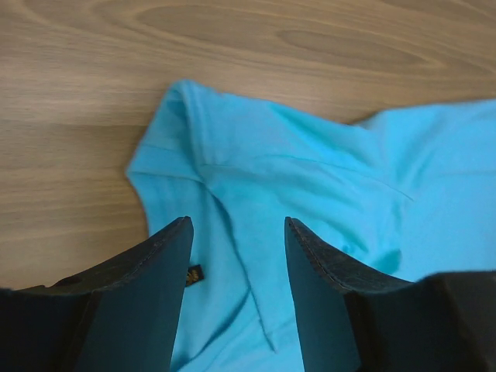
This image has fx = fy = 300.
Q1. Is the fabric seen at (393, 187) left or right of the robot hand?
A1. Right

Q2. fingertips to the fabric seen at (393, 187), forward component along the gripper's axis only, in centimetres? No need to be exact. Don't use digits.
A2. Ten centimetres

